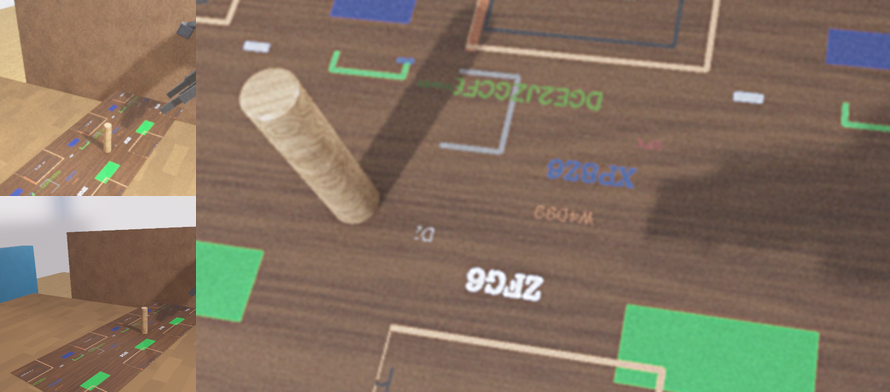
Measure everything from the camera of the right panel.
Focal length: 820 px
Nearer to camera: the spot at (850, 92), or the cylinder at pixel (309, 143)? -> Closer: the cylinder at pixel (309, 143)
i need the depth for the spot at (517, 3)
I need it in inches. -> It's about 13.6 inches away.
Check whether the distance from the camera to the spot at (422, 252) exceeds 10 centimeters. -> yes
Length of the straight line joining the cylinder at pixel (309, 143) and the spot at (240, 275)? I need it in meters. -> 0.079 meters
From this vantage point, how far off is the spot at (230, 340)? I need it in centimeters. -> Roughly 29.8 centimeters.
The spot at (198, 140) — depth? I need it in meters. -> Estimated at 0.337 meters.
